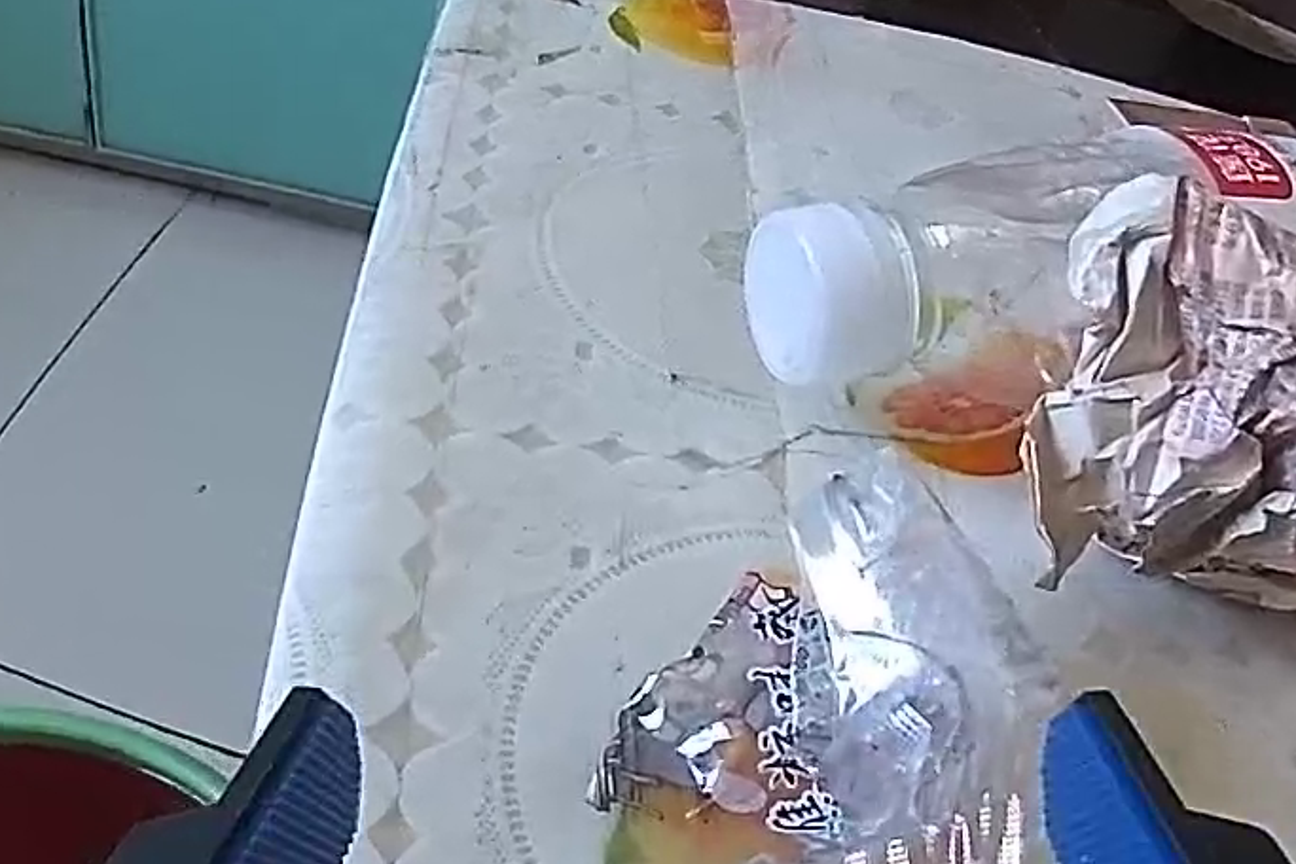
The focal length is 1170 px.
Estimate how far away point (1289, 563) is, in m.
0.176
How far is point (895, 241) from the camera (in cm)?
19.5
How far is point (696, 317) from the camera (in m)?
0.233
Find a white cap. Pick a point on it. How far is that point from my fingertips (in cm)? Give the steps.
Where the fingertips would meet: at (701, 719), depth ≈ 13.1 cm
White cap: at (832, 290), depth ≈ 19.1 cm
Ahead = object depth - fingertip depth = 19.1 - 13.1 = 6.0 cm
Right of the fingertips ≈ 2.2 cm
Down from the fingertips ≈ -5.5 cm
Distance = sqrt(ahead^2 + right^2 + down^2) = sqrt(6.0^2 + 2.2^2 + (-5.5)^2) = 8.4 cm
